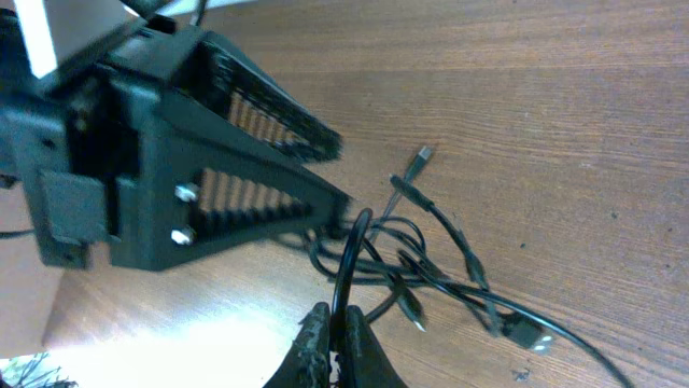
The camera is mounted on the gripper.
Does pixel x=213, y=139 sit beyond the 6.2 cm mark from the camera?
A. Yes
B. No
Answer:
A
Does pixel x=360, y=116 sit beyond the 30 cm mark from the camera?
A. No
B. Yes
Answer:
B
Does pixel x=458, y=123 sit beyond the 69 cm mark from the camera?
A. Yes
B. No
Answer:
B
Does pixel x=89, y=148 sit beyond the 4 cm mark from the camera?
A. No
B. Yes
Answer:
B
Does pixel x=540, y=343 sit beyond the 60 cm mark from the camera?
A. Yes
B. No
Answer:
B
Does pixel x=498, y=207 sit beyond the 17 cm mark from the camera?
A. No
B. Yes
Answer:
B
